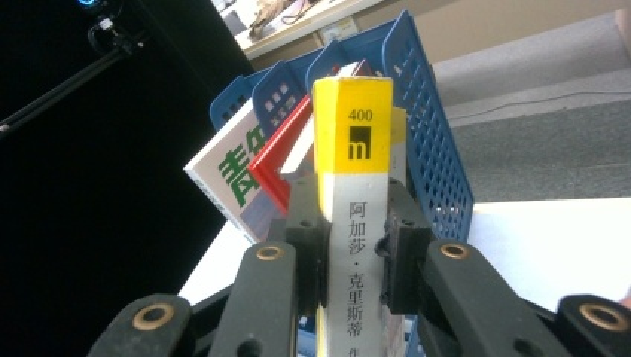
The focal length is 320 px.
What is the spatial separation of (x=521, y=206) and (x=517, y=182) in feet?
3.02

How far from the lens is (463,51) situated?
1400 millimetres

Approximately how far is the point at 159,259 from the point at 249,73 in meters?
0.91

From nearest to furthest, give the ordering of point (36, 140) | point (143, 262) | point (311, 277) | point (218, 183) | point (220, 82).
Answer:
point (311, 277), point (218, 183), point (36, 140), point (143, 262), point (220, 82)

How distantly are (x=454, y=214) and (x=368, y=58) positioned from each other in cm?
20.4

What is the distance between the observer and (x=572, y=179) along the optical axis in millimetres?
1108

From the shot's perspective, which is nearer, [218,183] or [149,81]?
[218,183]

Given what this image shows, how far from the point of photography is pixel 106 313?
122.3cm

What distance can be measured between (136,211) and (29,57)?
63.7 cm

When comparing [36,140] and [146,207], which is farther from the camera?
[146,207]

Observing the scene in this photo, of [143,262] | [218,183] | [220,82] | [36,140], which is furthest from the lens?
[220,82]

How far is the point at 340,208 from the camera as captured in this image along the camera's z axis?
0.280ft

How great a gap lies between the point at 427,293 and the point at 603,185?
52.17 inches

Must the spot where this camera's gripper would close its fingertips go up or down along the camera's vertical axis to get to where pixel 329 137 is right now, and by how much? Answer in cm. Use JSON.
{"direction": "up", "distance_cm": 1.7}

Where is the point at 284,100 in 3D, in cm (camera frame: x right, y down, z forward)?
(-3.8, -9.9, 40.4)

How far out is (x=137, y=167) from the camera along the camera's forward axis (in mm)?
1321

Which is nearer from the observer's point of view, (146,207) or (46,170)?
(46,170)

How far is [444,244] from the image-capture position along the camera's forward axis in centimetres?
7.6

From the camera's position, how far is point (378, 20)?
1.43m

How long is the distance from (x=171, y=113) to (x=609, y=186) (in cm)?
167.5

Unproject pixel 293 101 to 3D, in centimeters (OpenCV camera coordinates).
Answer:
(-2.7, -10.0, 41.7)

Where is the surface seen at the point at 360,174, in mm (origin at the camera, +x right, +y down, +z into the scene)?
(12, -1, 85)

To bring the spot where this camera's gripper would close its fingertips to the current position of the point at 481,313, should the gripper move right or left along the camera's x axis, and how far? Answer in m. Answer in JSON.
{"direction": "right", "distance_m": 0.019}

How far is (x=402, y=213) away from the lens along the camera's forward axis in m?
0.08

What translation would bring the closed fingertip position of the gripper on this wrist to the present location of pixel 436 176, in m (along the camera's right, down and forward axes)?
(0.118, -0.010, 0.224)

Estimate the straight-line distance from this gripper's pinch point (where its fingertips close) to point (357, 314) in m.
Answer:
0.04

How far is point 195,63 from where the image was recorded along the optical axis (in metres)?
1.44
